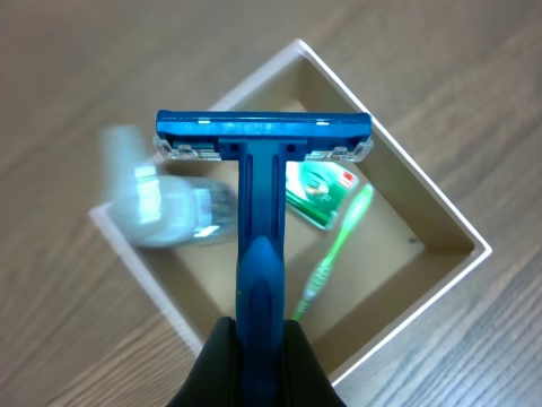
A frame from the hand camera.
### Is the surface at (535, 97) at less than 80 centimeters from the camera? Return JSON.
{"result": true}

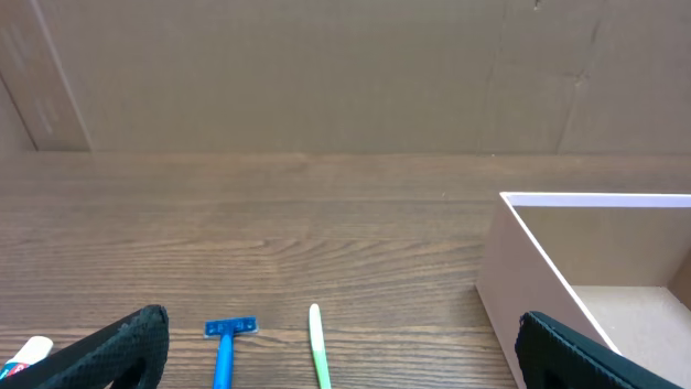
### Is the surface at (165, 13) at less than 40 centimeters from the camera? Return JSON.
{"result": false}

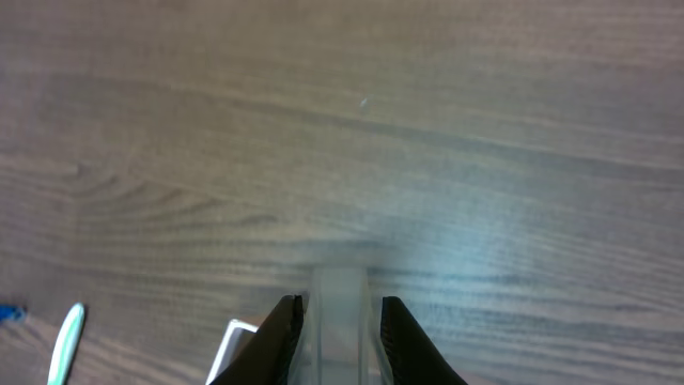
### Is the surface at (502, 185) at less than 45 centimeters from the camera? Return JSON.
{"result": true}

